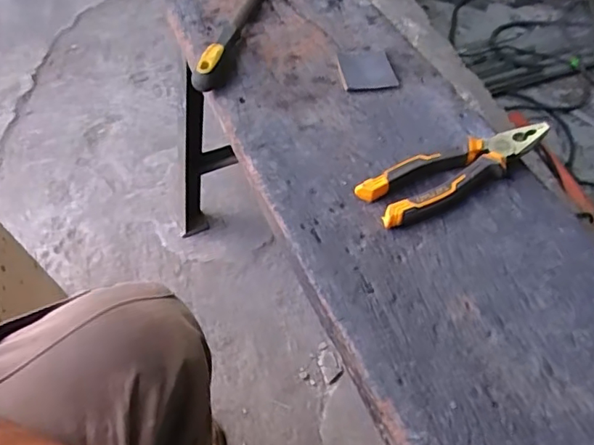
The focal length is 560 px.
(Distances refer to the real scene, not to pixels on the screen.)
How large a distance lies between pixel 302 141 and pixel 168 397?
11.55 inches

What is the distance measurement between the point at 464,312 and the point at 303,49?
14.38 inches

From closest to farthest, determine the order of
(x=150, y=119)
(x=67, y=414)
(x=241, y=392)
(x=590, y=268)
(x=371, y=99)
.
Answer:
(x=67, y=414) < (x=590, y=268) < (x=371, y=99) < (x=241, y=392) < (x=150, y=119)

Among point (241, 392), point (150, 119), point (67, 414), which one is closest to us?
point (67, 414)

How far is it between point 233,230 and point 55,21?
79.3cm

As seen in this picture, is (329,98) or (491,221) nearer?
(491,221)

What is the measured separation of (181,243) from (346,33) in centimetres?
47.9

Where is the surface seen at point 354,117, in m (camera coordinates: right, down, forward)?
(0.061, -0.111, 0.586)

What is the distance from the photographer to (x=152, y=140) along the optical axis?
3.761ft

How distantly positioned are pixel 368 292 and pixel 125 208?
27.69 inches

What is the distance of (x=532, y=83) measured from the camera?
164.2 cm

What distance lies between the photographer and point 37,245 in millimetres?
988

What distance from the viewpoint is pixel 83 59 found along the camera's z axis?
131.9 centimetres

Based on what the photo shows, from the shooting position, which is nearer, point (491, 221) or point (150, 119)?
point (491, 221)

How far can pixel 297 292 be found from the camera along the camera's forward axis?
3.032ft

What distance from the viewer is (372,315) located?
442mm

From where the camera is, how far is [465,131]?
571 millimetres

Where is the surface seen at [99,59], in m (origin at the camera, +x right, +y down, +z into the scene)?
(-0.468, -0.386, 1.320)

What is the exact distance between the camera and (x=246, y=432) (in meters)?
0.79

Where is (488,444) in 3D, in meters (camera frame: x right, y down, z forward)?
(0.131, 0.153, 0.383)

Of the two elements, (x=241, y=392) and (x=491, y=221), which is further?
(x=241, y=392)

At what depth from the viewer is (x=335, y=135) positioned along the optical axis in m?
0.57

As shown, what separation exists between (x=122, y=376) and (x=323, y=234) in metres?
0.21
